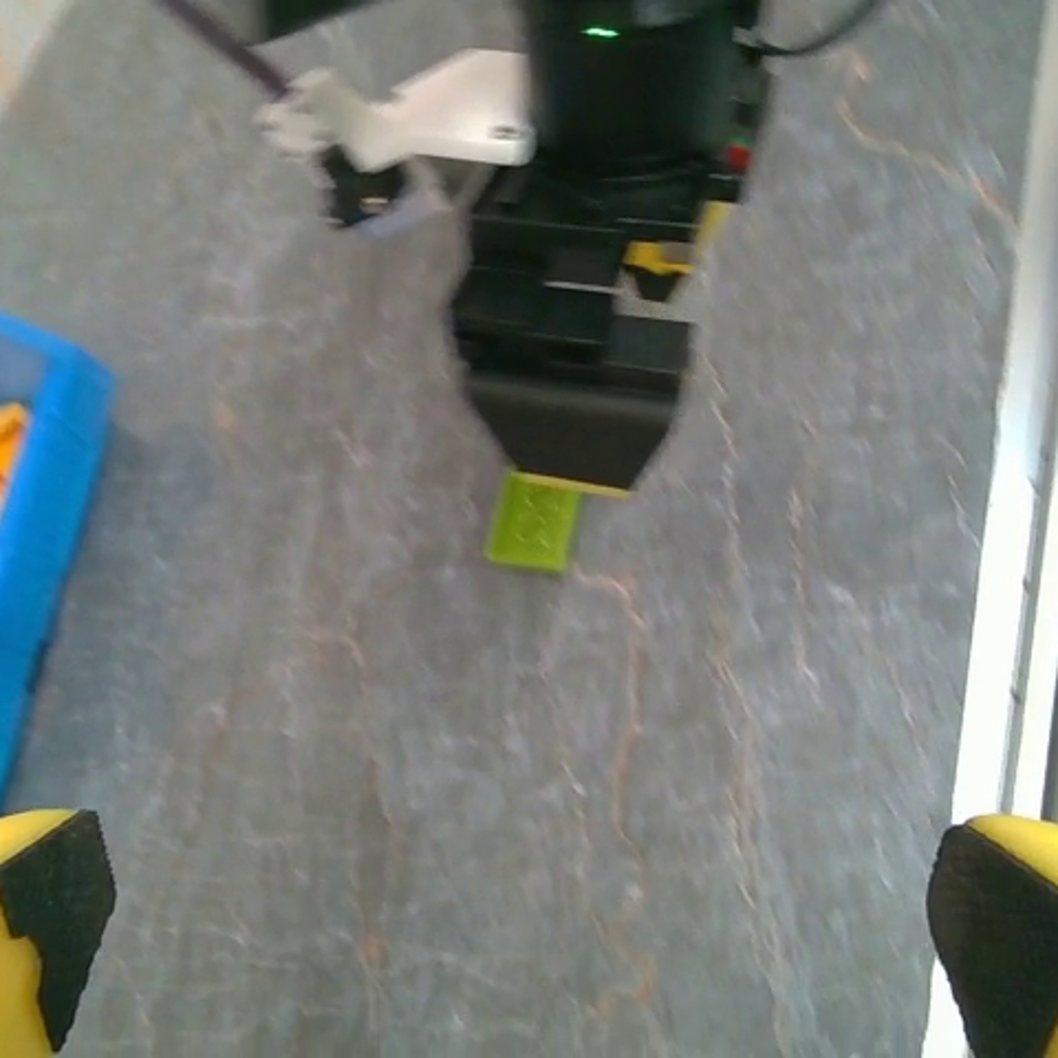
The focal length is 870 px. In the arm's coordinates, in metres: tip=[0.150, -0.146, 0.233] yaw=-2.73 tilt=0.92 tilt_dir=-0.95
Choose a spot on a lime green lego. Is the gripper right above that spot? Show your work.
Lime green lego: pixel (536, 516)
Spot straight below the gripper: (715, 911)
Error right in the picture ≈ -0.056 m
Error up in the picture ≈ 0.152 m
Picture right, in the arm's axes = (cos(yaw), sin(yaw)) = (cos(-2.73), sin(-2.73)) = (-0.916, -0.400)
Picture up, in the arm's axes = (-sin(yaw), cos(yaw)) = (0.400, -0.916)
Move = error right * picture right + error up * picture up = -0.056 * (-0.916, -0.400) + 0.152 * (0.400, -0.916) = (0.112, -0.117) m
Goal = tip + move = (0.150, -0.146) + (0.112, -0.117) = (0.262, -0.263) m
Length of the move = sqrt(0.112^2 + (-0.117)^2) = 0.162 m
Lined up (within 0.02 m)? 0.162 >= 0.02, so no
